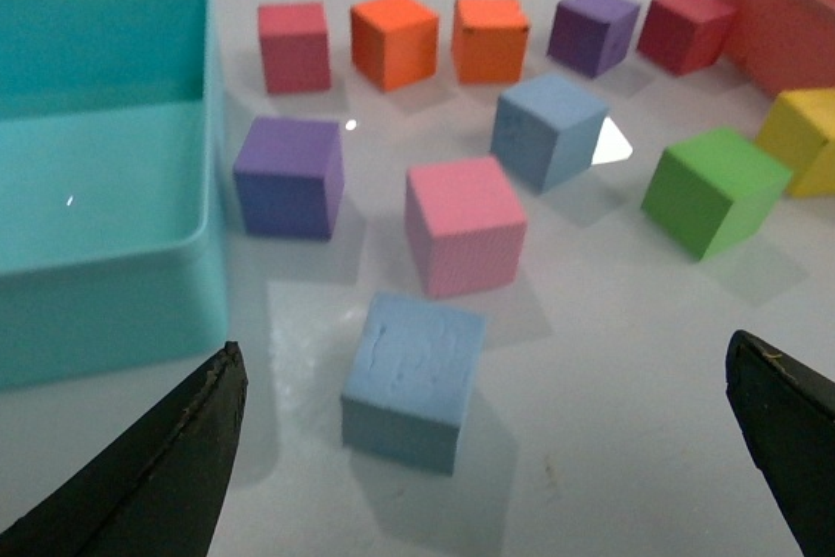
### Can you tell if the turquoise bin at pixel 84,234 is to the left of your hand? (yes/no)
Yes

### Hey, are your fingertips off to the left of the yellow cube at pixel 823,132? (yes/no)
Yes

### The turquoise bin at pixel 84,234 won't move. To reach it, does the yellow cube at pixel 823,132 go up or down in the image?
down

